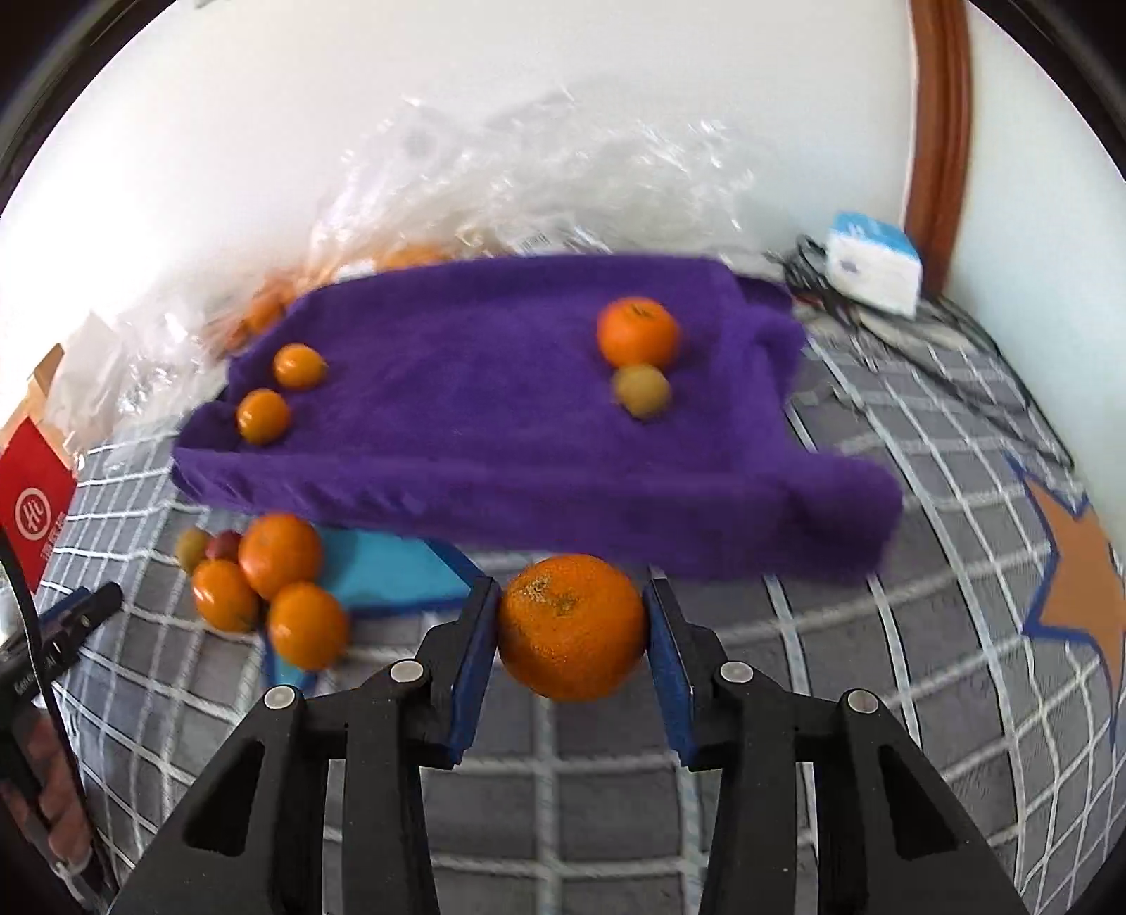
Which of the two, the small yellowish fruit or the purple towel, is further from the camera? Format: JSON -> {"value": "purple towel"}
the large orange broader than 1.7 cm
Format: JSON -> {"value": true}
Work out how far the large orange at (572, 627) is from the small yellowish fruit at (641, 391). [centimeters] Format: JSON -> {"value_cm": 12.5}
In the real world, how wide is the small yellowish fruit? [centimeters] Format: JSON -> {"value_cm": 2.3}
